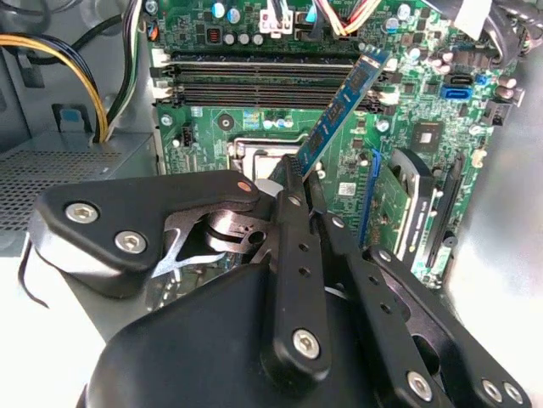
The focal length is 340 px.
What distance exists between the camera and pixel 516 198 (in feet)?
0.74

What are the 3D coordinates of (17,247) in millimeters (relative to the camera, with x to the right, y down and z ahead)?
(-104, 19, 136)

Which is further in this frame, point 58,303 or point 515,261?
point 515,261

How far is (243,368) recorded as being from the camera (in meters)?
0.06

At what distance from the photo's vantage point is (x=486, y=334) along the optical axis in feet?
0.83

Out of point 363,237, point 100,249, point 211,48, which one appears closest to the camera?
point 100,249

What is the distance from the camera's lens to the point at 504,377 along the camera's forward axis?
8.6 centimetres

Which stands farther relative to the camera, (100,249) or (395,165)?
(395,165)

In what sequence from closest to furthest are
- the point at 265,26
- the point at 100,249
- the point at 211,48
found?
the point at 100,249 < the point at 265,26 < the point at 211,48

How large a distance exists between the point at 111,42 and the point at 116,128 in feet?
0.20

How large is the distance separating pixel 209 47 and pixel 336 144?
11.1cm

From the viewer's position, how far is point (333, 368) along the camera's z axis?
7.1 cm

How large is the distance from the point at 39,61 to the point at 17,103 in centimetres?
4.1

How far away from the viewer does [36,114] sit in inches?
10.06

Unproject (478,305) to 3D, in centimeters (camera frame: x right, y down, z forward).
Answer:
(16.5, 8.3, 26.4)

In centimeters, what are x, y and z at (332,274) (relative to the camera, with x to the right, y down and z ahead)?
(2.0, 2.4, 10.8)

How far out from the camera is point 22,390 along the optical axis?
17.2cm

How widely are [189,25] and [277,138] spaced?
0.09 meters

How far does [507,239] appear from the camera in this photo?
233 mm

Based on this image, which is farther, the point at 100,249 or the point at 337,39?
the point at 337,39

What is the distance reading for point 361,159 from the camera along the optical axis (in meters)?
0.24

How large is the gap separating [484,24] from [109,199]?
0.18 meters

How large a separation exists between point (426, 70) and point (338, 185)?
101mm
